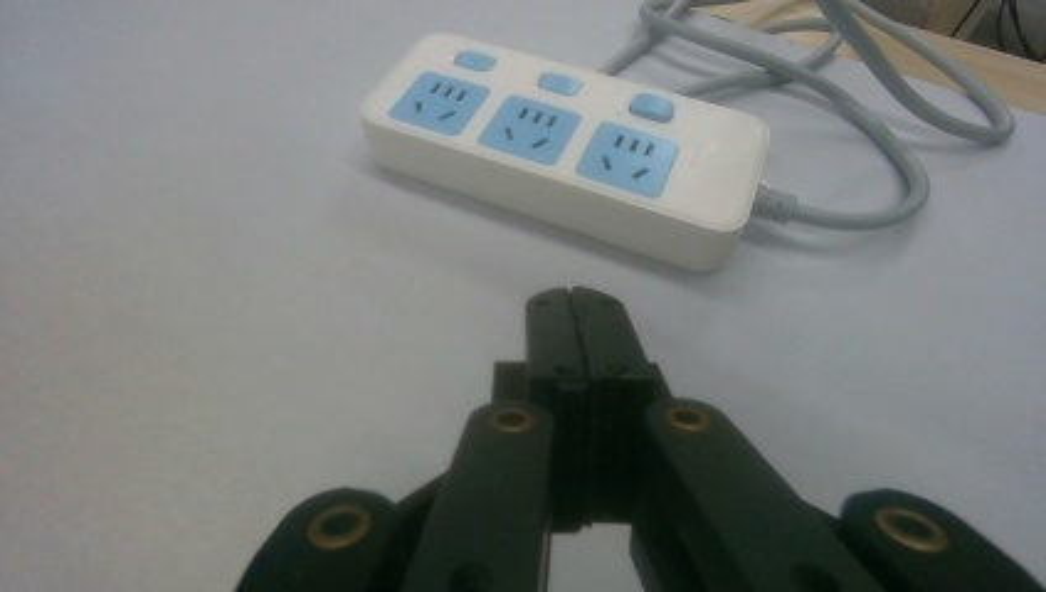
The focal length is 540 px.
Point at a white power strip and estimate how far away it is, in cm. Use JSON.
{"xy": [568, 144], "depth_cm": 21.6}
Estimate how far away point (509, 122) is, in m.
0.223
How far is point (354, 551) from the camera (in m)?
0.053
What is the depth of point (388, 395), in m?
0.189
